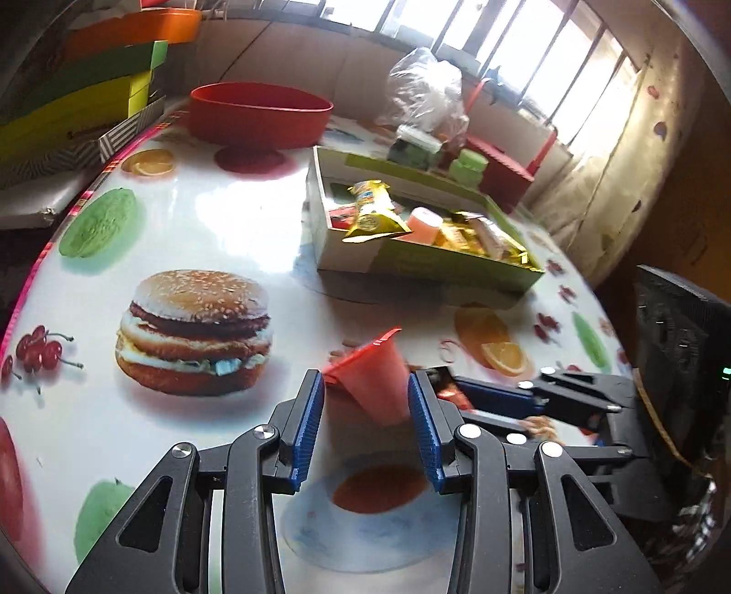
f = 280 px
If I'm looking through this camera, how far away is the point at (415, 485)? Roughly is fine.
0.13 m

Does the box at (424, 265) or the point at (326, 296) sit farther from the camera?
The box at (424, 265)

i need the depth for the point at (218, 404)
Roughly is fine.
0.12 m

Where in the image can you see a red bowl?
(260, 114)

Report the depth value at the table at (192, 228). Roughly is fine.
0.18 m

